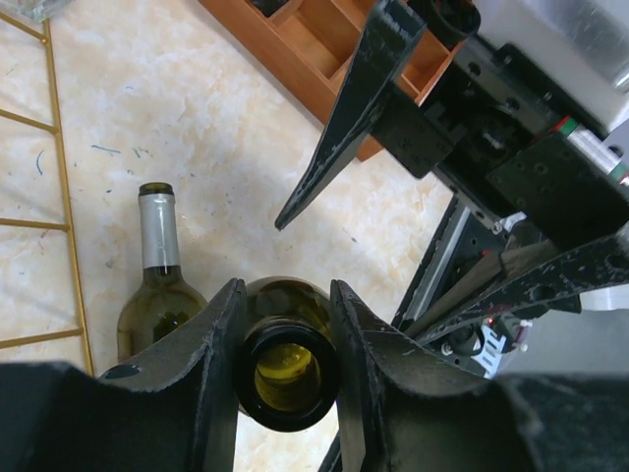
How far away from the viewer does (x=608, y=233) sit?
155 millimetres

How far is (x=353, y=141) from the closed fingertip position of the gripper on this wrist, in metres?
0.096

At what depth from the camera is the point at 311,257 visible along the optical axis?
439 millimetres

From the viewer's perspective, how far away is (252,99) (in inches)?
17.51

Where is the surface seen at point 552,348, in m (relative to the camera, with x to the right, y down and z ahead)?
(0.308, 0.146, 0.567)

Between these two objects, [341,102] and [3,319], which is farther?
[3,319]

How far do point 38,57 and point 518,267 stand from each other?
40.9 centimetres

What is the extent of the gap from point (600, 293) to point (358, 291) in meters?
0.213

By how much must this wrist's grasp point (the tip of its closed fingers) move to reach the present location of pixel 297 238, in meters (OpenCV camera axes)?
(-0.009, -0.017, 0.287)

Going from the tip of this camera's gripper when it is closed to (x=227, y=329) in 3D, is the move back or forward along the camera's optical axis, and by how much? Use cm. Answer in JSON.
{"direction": "back", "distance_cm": 5.1}

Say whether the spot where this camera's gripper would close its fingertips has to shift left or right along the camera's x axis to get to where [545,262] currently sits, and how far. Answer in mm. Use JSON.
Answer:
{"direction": "right", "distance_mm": 102}

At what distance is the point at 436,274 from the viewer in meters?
0.504

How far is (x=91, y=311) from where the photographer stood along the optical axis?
33.7 centimetres

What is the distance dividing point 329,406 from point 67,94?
375 millimetres

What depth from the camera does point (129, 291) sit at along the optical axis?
352 mm

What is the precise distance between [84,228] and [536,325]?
0.540m

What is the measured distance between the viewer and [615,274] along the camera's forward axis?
0.161 m

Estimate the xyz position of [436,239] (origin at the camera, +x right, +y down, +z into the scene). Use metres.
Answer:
(0.146, 0.004, 0.520)

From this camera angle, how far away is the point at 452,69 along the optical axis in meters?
0.189

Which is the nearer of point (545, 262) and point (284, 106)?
point (545, 262)

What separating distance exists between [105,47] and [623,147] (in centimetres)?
68.5

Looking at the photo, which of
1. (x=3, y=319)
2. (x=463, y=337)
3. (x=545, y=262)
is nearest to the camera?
(x=545, y=262)

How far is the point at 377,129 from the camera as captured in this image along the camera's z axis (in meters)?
0.239

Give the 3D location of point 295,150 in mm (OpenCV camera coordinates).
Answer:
(-21, -91, 456)

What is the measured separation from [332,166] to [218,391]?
0.163 m

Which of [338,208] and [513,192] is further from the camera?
[338,208]

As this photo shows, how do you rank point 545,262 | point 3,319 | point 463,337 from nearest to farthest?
point 545,262 → point 3,319 → point 463,337
